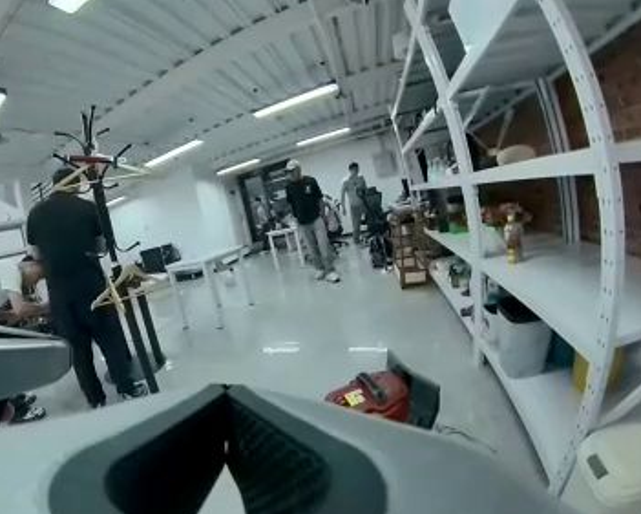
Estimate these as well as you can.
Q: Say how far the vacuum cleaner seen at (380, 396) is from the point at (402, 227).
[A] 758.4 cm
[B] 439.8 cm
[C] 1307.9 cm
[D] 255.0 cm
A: [D]
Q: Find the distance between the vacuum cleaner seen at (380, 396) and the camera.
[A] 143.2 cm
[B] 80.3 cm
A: [B]
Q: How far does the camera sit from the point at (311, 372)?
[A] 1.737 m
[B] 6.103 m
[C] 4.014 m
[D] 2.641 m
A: [A]
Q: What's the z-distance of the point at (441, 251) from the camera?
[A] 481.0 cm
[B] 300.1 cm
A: [B]
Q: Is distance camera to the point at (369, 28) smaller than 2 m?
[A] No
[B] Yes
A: [A]
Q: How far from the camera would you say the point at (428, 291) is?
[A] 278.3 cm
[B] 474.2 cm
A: [A]
